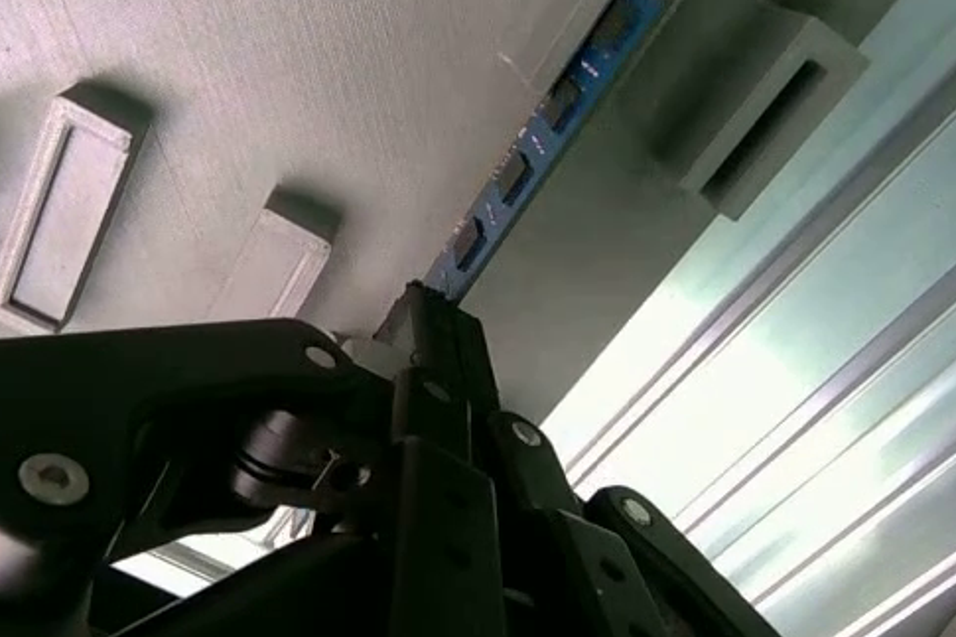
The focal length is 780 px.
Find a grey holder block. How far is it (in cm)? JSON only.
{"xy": [93, 127], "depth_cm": 16.0}
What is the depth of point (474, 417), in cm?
12.8
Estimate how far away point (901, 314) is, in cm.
19.3
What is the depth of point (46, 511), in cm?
6.9
